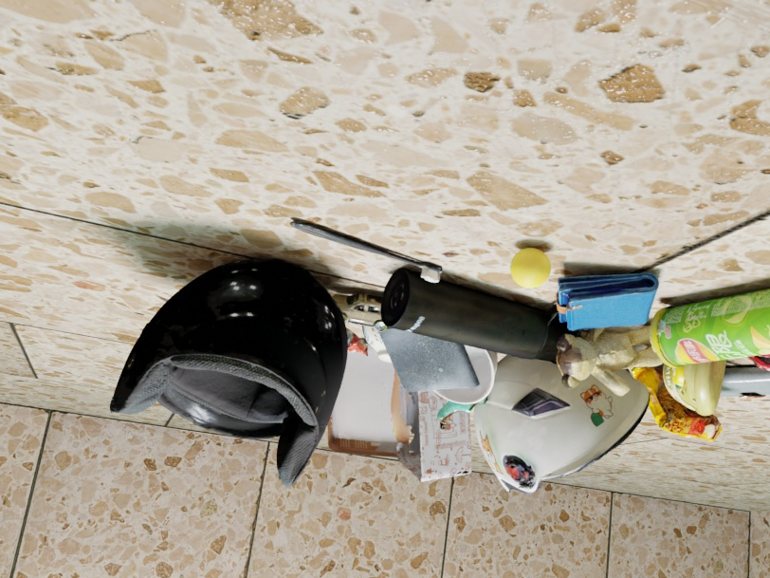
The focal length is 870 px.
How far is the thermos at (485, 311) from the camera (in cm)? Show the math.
Opposite edges: (383, 293), (557, 345)
Real size across the view ~ 21.3 cm
Size in the image = sqrt((557 - 383)**2 + (345 - 293)**2) = 182 px
Distance from the camera = focal length * real size / size in the image = 870 * 21.3 / 182 = 101.8 cm
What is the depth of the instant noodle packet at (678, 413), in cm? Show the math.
Opposite edges: (632, 370), (714, 440)
Real size across the view ~ 15.9 cm
Size in the image = sqrt((714 - 632)**2 + (440 - 370)**2) = 108 px
Distance from the camera = focal length * real size / size in the image = 870 * 15.9 / 108 = 128.1 cm
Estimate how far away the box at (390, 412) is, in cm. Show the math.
Opposite edges: (334, 406), (471, 452)
Real size across the view ~ 21.5 cm
Size in the image = sqrt((471 - 334)**2 + (452 - 406)**2) = 145 px
Distance from the camera = focal length * real size / size in the image = 870 * 21.5 / 145 = 129.0 cm
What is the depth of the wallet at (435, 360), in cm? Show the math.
Opposite edges: (379, 332), (479, 384)
Real size across the view ~ 14.1 cm
Size in the image = sqrt((479 - 379)**2 + (384 - 332)**2) = 113 px
Distance from the camera = focal length * real size / size in the image = 870 * 14.1 / 113 = 108.6 cm
